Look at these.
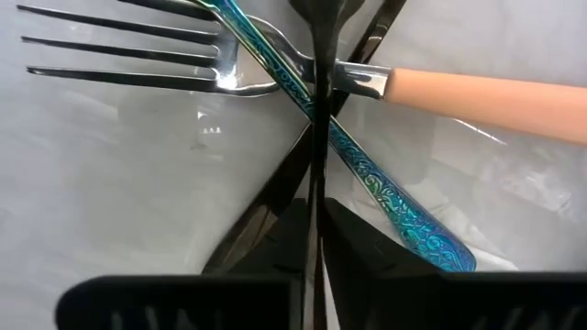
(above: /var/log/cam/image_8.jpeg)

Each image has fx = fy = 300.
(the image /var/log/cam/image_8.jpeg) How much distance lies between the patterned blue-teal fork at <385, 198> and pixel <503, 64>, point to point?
5.9 centimeters
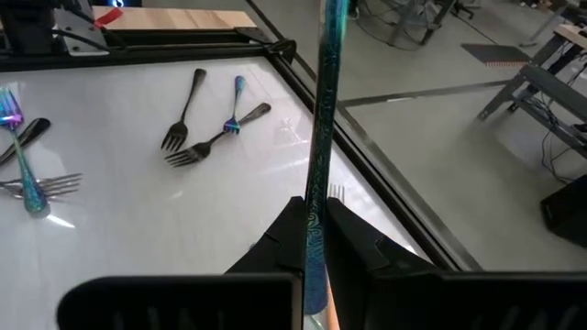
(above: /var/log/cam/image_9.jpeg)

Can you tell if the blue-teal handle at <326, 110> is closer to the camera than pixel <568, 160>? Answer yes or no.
yes
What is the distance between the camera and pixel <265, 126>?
46.7 centimeters
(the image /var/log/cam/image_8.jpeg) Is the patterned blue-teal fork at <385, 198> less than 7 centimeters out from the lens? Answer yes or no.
no
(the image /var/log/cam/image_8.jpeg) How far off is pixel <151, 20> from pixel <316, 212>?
8.1 centimeters
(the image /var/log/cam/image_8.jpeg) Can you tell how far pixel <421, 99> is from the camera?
9.6 centimeters
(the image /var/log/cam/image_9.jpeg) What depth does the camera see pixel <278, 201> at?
38.4 centimeters
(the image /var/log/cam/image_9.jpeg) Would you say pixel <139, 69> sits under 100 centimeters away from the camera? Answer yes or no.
yes
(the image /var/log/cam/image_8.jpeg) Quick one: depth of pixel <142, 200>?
10.5 centimeters
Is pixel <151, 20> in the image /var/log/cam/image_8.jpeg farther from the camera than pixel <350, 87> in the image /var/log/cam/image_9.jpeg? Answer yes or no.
no
